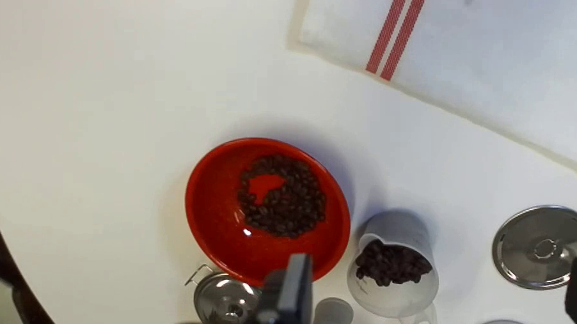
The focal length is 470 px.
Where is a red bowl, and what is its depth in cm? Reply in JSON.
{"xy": [242, 248], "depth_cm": 49.9}
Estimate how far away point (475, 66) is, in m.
0.403
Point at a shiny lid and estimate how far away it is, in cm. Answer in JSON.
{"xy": [225, 297], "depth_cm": 52.1}
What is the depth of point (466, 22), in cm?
38.9
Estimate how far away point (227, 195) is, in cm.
48.8
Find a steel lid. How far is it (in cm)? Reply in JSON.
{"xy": [546, 235], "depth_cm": 46.7}
